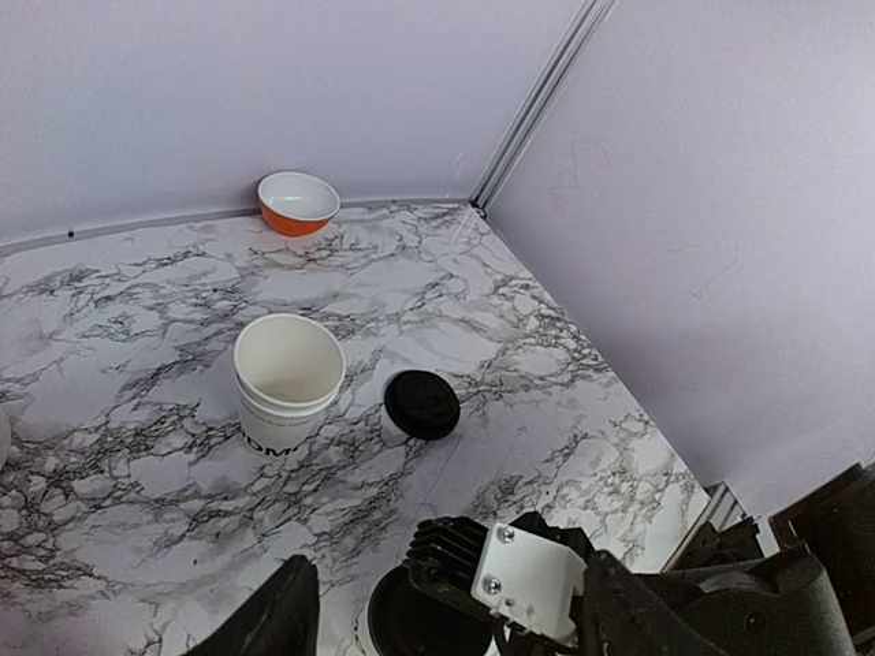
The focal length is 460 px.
Name the object, the black lid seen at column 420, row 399 or the marble, that is farther from the gripper's fingertips.
Answer:
The black lid
Taking the marble as the fixed target, in which direction, right or left, must the cup travel within the frame?
Answer:
Left
If the robot picked up the marble and carried it over to the cup, would it move up or down in the image?
Answer:
Up
